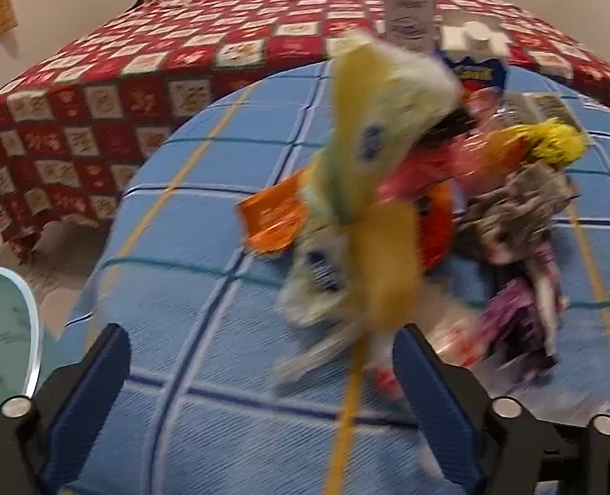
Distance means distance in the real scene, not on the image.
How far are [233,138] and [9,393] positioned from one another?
37.9cm

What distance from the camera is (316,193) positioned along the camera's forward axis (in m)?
0.17

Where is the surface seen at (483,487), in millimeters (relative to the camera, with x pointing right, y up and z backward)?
(34, -44, -56)

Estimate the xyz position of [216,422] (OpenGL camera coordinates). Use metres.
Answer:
(-0.037, -0.079, -0.159)

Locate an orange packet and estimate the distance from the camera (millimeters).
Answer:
(270,222), 241 millimeters

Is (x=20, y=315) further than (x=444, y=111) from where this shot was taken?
Yes

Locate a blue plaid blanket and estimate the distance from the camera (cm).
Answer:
(197, 444), 15.1 cm

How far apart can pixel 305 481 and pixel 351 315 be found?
2.95 inches

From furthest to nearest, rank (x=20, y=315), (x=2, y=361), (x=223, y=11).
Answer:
(x=223, y=11)
(x=2, y=361)
(x=20, y=315)

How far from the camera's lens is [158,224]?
0.26 metres

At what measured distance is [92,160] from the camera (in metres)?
0.79

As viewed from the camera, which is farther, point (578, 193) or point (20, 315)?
point (20, 315)

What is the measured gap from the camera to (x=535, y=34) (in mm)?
652

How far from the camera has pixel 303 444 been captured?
15.1cm

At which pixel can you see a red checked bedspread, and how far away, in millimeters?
[134, 77], 637 millimeters

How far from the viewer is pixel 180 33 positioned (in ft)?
2.58

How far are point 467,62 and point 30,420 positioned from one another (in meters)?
0.42

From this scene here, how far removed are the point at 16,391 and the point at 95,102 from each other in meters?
0.59

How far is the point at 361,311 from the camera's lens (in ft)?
0.55

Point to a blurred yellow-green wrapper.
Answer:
[362,203]

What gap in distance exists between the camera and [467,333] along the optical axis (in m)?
0.14
